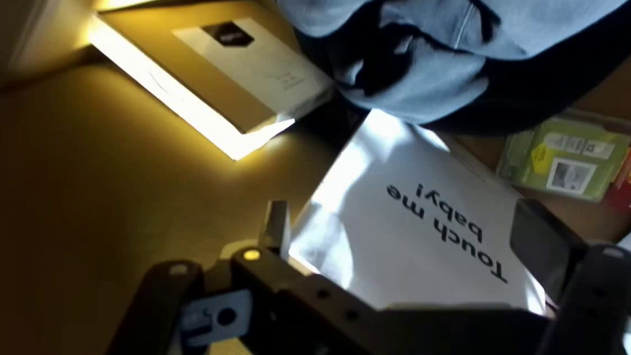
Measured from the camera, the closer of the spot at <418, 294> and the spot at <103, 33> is the spot at <418, 294>.
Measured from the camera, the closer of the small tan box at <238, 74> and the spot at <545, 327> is the spot at <545, 327>.
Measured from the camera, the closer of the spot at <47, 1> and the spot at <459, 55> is the spot at <47, 1>.
